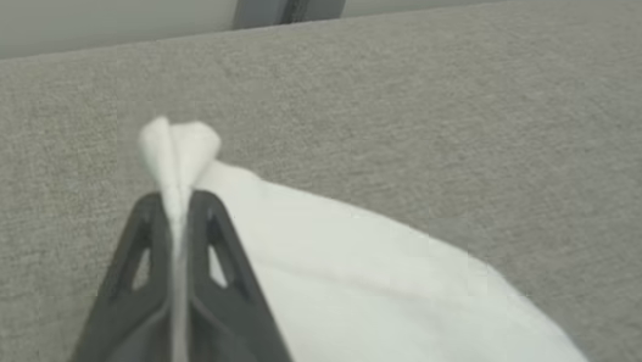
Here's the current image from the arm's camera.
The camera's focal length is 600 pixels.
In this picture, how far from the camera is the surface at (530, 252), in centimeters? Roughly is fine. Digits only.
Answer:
19
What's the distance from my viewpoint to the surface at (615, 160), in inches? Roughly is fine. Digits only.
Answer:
9
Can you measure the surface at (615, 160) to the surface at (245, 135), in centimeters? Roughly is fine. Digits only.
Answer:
13
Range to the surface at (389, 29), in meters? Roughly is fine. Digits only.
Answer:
0.25
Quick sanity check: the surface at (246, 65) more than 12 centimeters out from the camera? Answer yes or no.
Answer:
yes
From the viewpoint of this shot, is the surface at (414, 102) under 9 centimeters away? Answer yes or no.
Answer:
no
